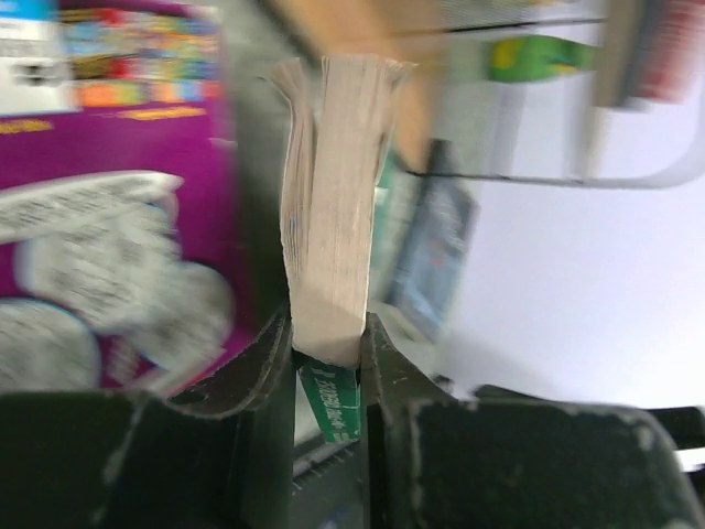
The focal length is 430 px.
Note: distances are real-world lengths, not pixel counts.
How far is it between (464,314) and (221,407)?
793 mm

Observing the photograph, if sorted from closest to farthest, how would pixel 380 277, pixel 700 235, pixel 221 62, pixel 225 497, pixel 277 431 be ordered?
pixel 225 497 < pixel 277 431 < pixel 221 62 < pixel 380 277 < pixel 700 235

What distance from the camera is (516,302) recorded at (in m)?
0.785

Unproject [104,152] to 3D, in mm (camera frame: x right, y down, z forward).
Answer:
(-78, -36, 136)

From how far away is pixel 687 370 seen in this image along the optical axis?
0.667 meters

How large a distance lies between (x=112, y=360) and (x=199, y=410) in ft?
0.348

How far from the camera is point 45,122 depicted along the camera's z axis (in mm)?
120

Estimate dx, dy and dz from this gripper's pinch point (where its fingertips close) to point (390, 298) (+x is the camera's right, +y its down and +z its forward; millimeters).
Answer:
(46, 14, 294)

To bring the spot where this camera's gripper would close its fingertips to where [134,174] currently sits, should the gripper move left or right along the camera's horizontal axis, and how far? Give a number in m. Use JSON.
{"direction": "left", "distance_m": 0.068}

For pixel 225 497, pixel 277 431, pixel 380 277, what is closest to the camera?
pixel 225 497

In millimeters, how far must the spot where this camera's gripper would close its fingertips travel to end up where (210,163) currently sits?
81

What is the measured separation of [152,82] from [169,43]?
15 mm

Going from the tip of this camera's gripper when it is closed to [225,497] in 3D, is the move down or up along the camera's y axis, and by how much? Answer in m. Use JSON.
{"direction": "down", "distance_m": 0.017}

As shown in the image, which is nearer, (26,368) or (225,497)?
(225,497)

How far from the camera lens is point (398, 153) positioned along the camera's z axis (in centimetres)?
39.2

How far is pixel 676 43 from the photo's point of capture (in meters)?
0.228

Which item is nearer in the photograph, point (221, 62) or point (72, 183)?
point (72, 183)

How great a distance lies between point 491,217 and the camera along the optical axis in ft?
2.682

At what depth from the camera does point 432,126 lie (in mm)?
496

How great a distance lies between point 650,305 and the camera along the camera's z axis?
0.696 metres

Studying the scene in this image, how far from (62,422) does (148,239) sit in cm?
13.4

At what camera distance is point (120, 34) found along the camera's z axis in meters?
0.133

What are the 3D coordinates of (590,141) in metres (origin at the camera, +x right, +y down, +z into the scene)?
(0.175, -0.092, 0.312)

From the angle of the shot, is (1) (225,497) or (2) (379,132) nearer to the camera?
(1) (225,497)

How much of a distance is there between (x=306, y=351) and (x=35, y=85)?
0.346 ft

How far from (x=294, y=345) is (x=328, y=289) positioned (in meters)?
0.019

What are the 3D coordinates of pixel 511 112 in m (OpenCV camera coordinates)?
(0.307, -0.295, 0.819)
